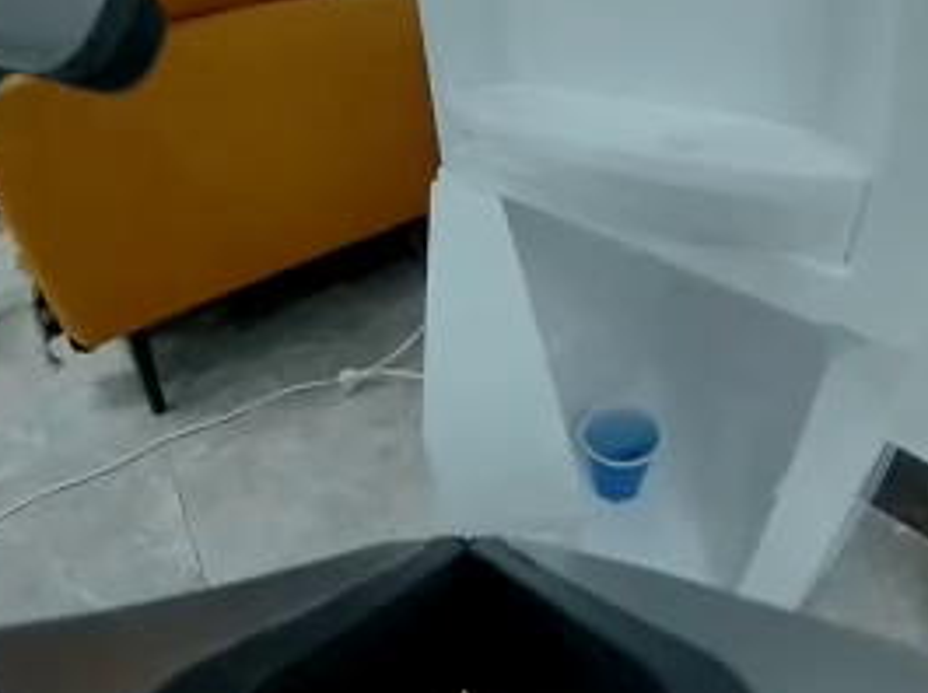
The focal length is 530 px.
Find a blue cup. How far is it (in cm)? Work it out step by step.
Position in the image: (618, 442)
Edge pixels: (619, 407), (619, 502)
Span in the image = 502 − 407 = 95 px
Real span ≈ 8.8 cm
Depth = focal length × real span ÷ span in the image = 530 × 8.8 ÷ 95 = 49.1 cm
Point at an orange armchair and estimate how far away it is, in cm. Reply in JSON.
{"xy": [278, 138], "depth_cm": 72.9}
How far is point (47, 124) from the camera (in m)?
0.535
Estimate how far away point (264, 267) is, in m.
0.789
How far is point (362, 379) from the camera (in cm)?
77.3
